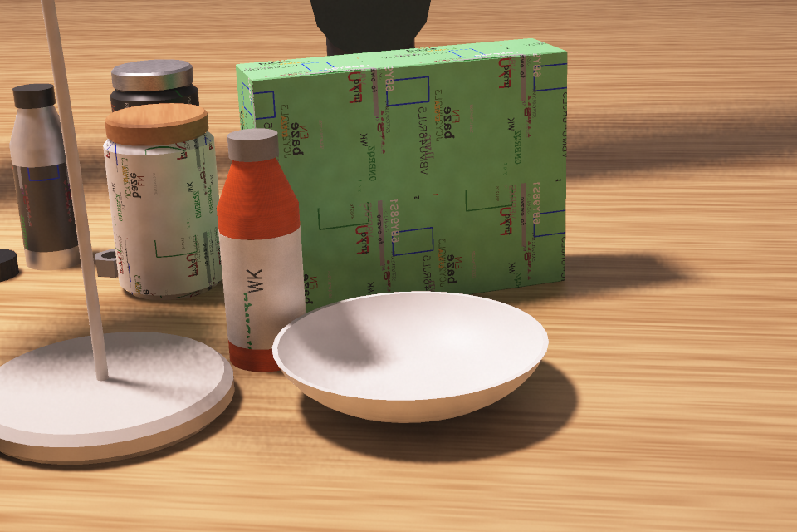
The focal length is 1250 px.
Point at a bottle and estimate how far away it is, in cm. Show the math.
Location: (258, 249)
Opposite edges: (251, 129), (270, 370)
Size in pixels = √((270 − 251)² + (370 − 129)²) = 242 px
Physical size ≈ 14.8 cm
Distance from the camera = focal length × physical size ÷ size in pixels = 1250 × 14.8 ÷ 242 = 76.4 cm
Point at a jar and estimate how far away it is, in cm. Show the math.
Location: (163, 200)
Opposite edges: (154, 103), (175, 298)
Size in pixels = √((175 − 154)² + (298 − 103)²) = 196 px
Physical size ≈ 14.1 cm
Distance from the camera = focal length × physical size ÷ size in pixels = 1250 × 14.1 ÷ 196 = 89.9 cm
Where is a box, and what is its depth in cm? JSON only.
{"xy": [421, 165], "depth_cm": 84.0}
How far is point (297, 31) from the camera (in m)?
2.038
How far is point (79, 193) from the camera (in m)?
0.686
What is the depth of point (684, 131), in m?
1.308
